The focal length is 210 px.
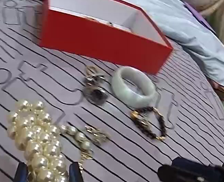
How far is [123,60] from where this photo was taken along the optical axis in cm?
36.9

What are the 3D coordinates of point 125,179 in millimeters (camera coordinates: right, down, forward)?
(19, 97, 222)

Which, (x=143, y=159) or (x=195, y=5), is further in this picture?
(x=195, y=5)

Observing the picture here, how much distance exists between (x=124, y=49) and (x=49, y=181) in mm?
285

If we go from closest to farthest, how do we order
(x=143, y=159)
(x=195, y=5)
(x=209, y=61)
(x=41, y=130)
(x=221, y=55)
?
1. (x=41, y=130)
2. (x=143, y=159)
3. (x=209, y=61)
4. (x=221, y=55)
5. (x=195, y=5)

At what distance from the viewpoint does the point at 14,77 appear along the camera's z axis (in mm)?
243

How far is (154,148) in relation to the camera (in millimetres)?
276

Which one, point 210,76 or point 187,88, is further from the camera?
point 210,76

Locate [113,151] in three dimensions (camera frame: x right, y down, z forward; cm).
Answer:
(0.3, 7.0, 24.0)

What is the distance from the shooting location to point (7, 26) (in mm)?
316

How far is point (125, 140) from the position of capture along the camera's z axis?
26.1cm

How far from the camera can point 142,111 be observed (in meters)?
0.315

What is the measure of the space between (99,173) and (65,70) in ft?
0.515

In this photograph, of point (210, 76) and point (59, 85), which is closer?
point (59, 85)

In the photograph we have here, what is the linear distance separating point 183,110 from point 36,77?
0.262 metres

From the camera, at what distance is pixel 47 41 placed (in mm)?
310

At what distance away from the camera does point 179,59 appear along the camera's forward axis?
52.5cm

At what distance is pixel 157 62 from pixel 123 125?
16.2 centimetres

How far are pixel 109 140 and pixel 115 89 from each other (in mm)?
87

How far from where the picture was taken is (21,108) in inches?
5.07

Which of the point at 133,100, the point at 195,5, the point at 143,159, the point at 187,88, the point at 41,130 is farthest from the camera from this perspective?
the point at 195,5

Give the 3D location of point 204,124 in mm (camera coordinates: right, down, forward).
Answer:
(185, 57, 382)

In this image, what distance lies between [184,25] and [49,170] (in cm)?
78.5
